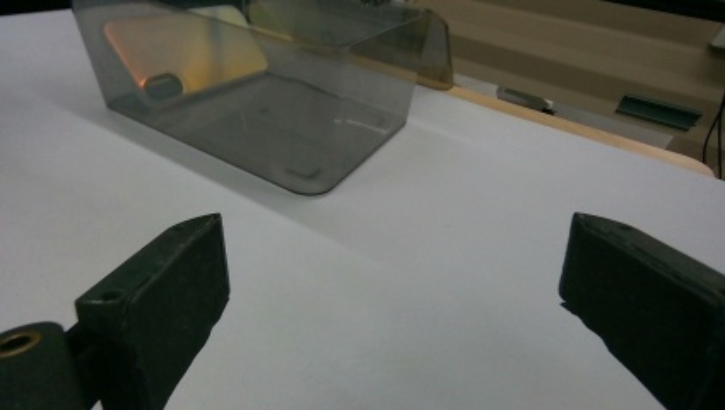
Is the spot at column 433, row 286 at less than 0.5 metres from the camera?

Yes.

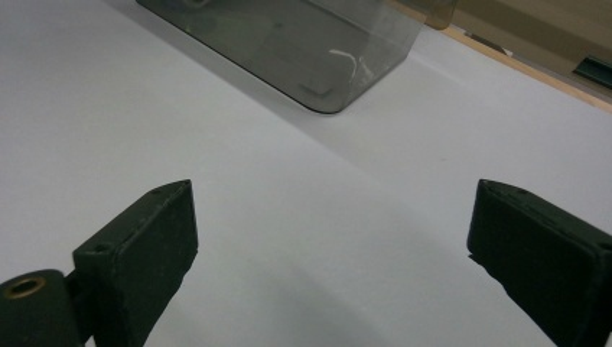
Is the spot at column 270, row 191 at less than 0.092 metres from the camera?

No.

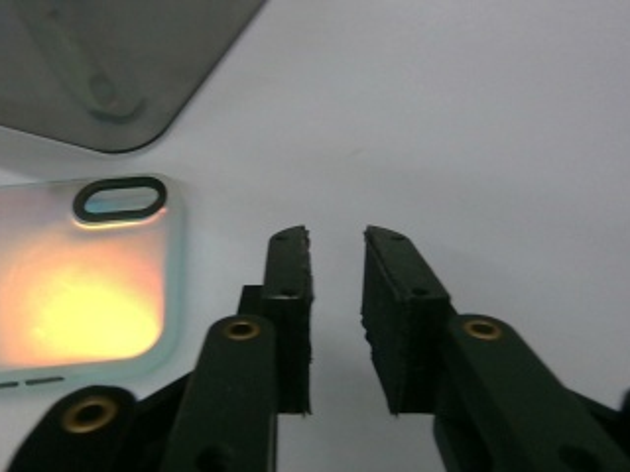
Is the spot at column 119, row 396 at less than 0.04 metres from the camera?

No.

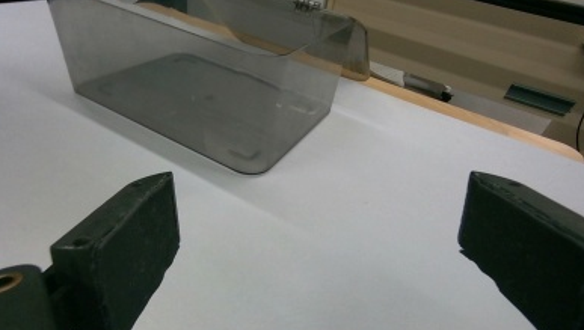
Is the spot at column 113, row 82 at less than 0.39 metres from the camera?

Yes.

